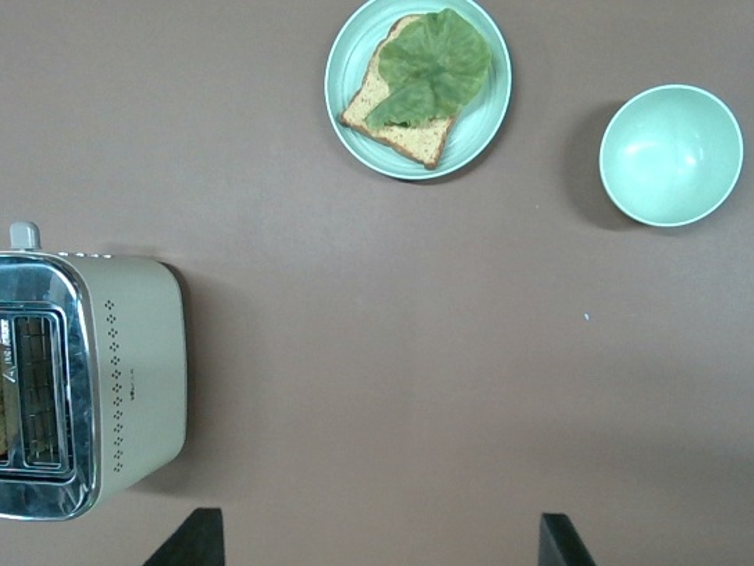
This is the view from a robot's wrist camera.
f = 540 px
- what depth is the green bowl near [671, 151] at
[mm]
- About 563 mm.
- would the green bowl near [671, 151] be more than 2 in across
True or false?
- True.
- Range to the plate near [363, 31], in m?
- Approximately 0.581 m.
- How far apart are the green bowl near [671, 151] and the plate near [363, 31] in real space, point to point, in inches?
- I get 14.0 in.
